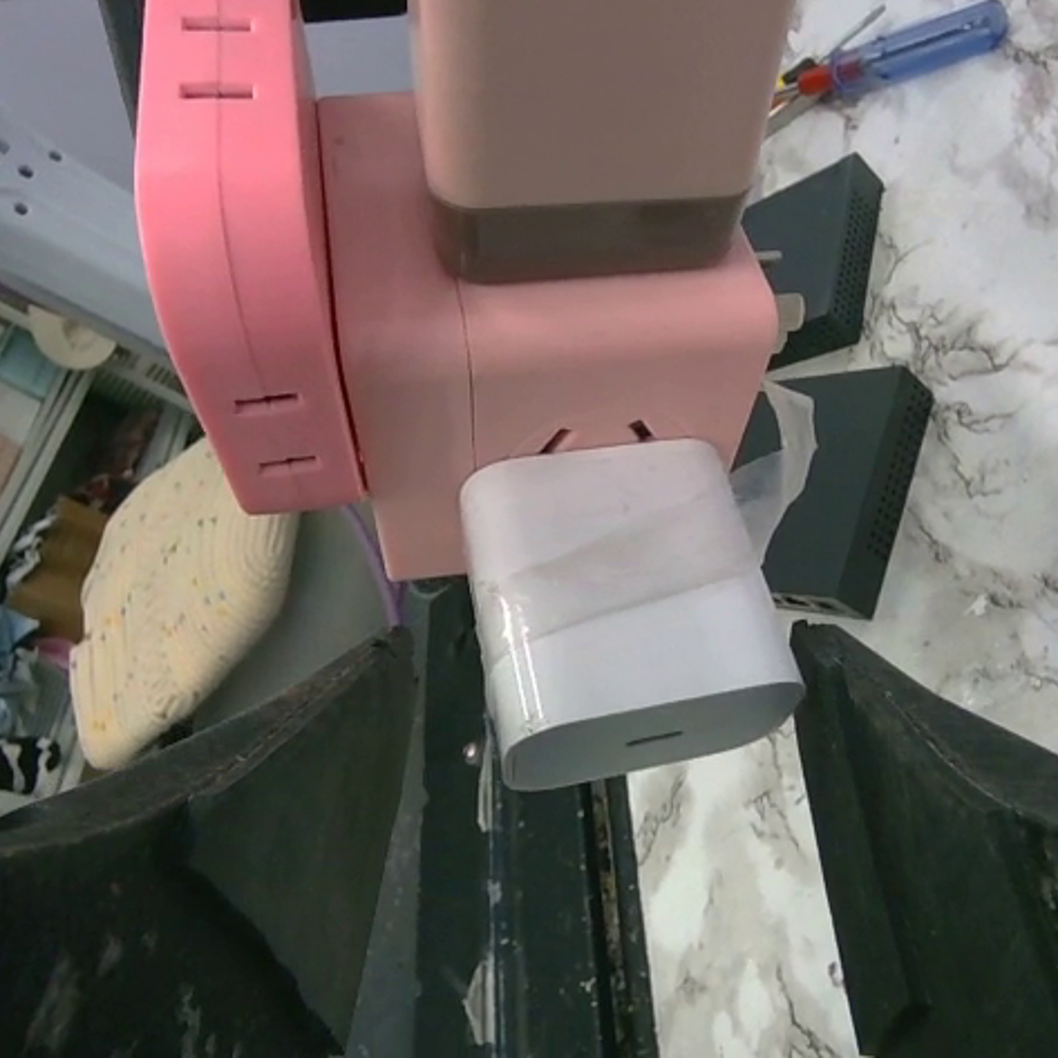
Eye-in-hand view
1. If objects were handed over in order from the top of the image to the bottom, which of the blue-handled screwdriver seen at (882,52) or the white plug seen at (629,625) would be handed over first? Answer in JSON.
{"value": "the blue-handled screwdriver"}
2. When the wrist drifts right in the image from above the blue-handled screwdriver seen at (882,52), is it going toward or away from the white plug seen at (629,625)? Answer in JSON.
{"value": "away from"}
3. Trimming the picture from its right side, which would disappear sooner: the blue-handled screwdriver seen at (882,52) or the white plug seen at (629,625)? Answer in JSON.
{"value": "the blue-handled screwdriver"}
